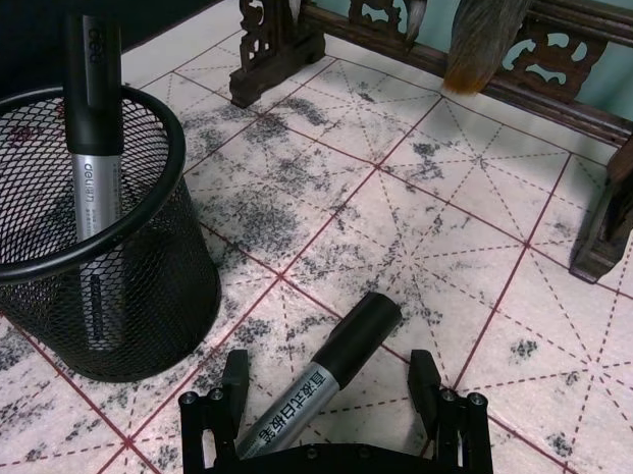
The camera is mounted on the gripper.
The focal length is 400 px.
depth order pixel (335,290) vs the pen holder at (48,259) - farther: pixel (335,290)
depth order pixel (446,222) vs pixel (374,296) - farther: pixel (446,222)
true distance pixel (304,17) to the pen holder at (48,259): 234 mm
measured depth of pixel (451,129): 286 mm
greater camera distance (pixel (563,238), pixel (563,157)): pixel (563,157)
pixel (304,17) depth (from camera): 269 mm
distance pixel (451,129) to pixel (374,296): 156 mm
